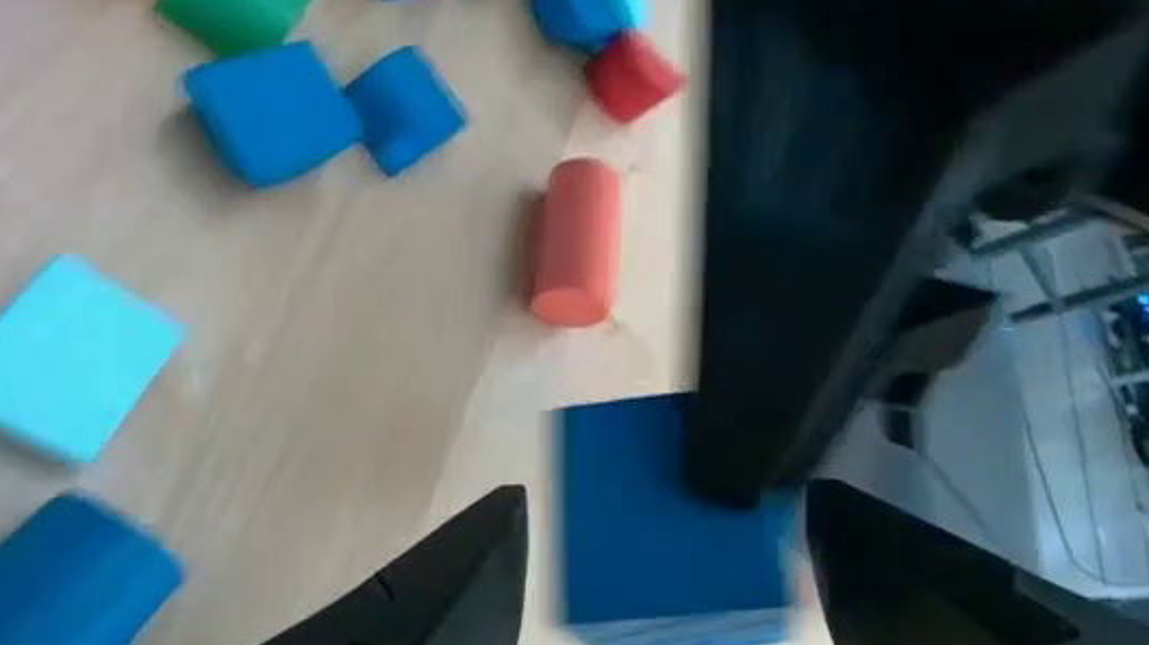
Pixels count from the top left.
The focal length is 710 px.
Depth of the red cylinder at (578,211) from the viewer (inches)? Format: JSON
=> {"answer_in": 10}
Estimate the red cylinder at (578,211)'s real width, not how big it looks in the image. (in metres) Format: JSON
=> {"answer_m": 0.03}
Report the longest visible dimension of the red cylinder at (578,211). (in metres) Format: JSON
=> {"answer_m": 0.07}
